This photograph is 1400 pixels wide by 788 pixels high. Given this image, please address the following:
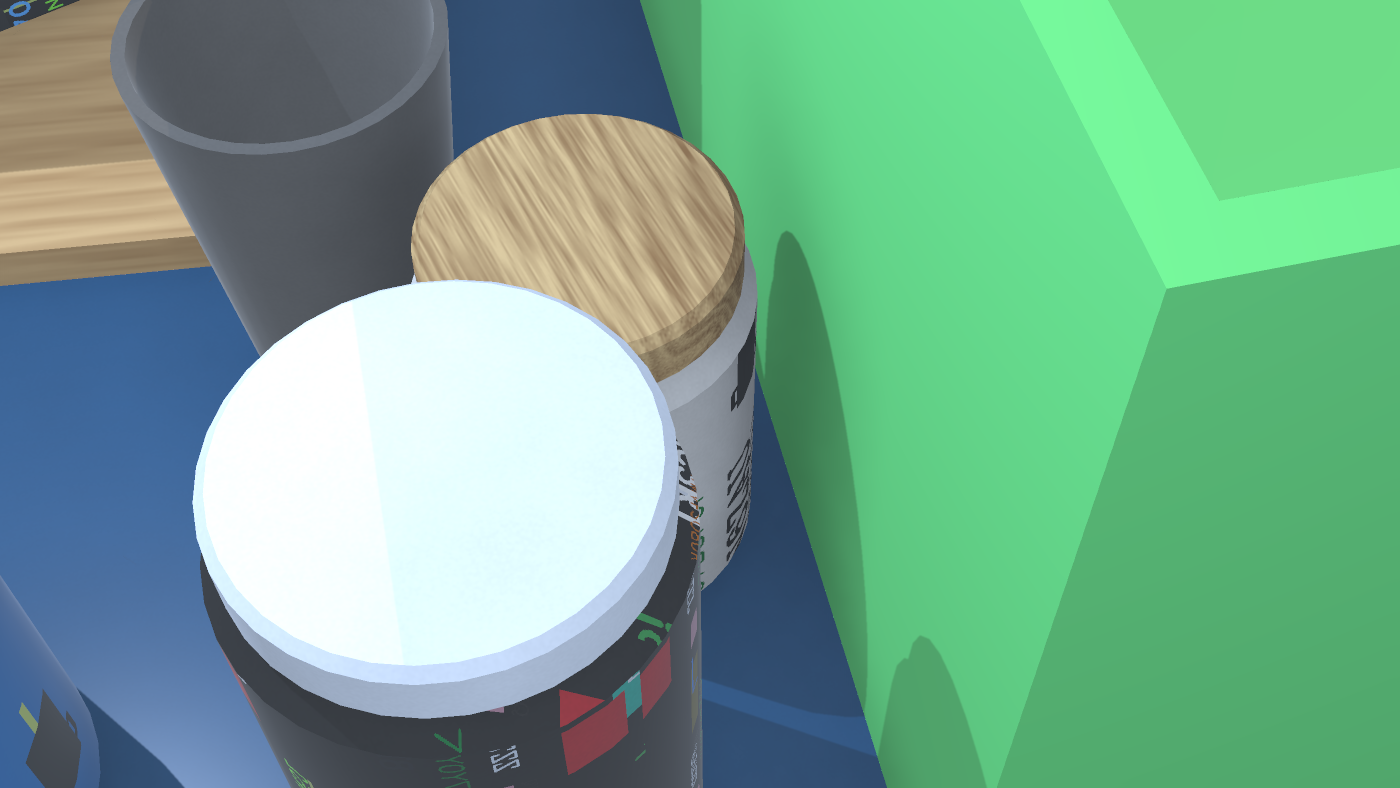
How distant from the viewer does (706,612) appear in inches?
15.96

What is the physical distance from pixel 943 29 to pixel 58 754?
0.24m

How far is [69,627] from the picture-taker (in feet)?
1.32

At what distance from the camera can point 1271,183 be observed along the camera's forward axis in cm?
48.2

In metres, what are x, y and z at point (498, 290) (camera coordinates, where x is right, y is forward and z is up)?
(-0.033, 0.280, 0.017)

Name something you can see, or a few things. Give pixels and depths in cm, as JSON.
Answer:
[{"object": "jar", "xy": [457, 549], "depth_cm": 25.1}]

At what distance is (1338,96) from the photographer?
0.50m

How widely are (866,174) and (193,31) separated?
0.567ft

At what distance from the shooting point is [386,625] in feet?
0.80

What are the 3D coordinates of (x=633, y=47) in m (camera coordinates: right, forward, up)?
(-0.020, 0.520, 0.106)

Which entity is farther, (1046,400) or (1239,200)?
(1046,400)

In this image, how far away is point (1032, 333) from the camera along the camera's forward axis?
0.22 meters

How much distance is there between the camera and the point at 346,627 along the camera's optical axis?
0.800ft

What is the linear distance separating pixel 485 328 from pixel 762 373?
17.1 centimetres

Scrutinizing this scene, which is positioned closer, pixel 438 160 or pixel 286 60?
pixel 438 160

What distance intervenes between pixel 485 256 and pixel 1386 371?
0.18m

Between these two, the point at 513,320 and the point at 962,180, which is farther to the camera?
the point at 513,320

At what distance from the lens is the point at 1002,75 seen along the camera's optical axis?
0.22 metres
